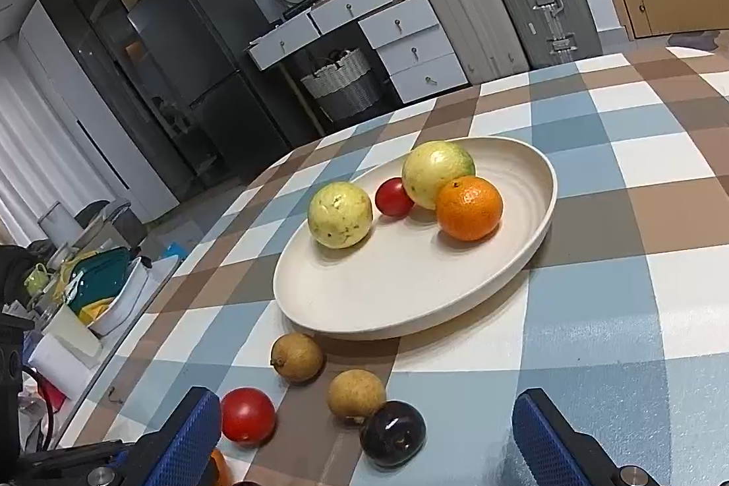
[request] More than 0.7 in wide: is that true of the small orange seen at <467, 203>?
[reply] yes
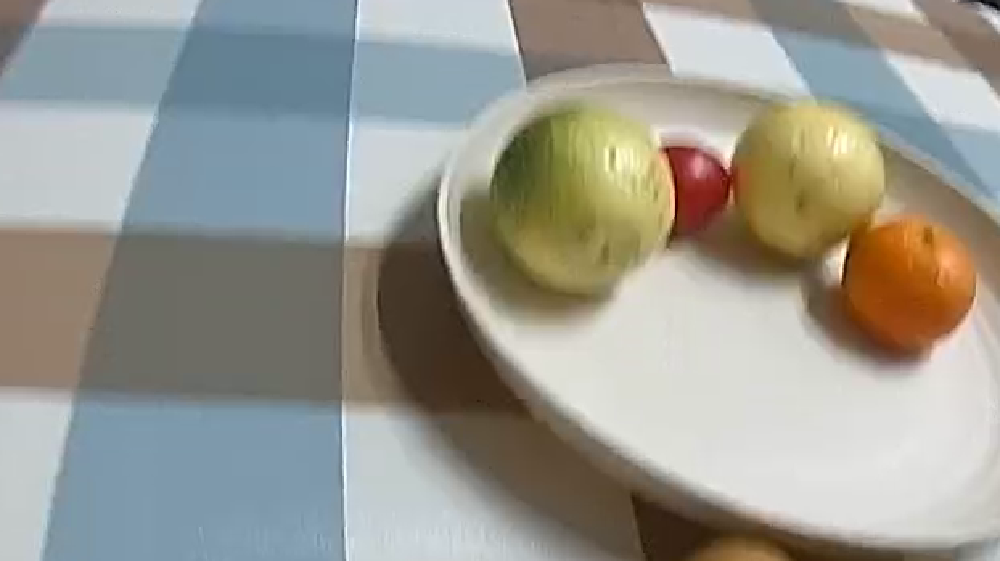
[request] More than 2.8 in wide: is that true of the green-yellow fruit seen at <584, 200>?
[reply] no
